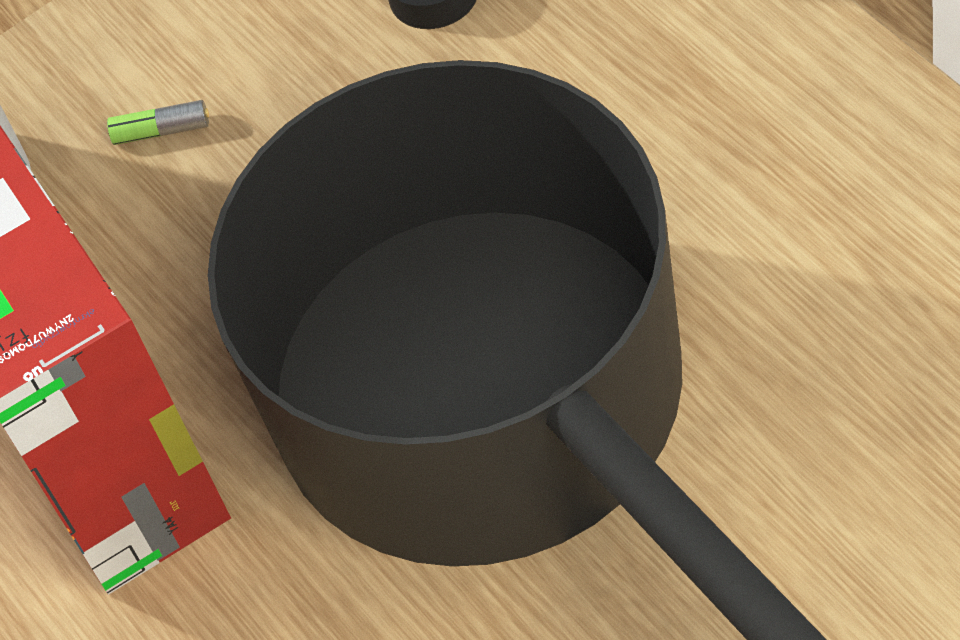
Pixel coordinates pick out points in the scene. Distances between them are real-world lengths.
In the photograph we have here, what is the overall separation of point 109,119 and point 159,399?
262 mm

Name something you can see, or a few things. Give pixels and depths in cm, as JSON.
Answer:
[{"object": "battery", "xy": [158, 122], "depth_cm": 125.0}]

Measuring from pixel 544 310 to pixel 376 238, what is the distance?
0.094m

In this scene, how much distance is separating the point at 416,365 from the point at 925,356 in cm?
23.6

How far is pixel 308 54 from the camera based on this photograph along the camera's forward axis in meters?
1.276

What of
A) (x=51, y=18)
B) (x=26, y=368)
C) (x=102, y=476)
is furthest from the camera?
(x=51, y=18)

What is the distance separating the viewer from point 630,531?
1095mm

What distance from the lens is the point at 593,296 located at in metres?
1.161

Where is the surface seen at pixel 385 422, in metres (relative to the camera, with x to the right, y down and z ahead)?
(-0.044, 0.048, 1.141)

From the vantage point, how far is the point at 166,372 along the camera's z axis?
3.874 feet

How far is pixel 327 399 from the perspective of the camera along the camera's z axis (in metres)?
1.153

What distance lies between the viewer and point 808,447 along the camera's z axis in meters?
1.104

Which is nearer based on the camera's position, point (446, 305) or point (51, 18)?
point (446, 305)

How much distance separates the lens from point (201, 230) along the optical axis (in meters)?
1.224

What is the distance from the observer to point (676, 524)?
0.946 meters

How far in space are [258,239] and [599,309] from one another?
165 millimetres

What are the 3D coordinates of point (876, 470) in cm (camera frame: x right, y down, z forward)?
(17.7, 6.7, 109.2)

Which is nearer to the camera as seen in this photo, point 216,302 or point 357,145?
point 216,302
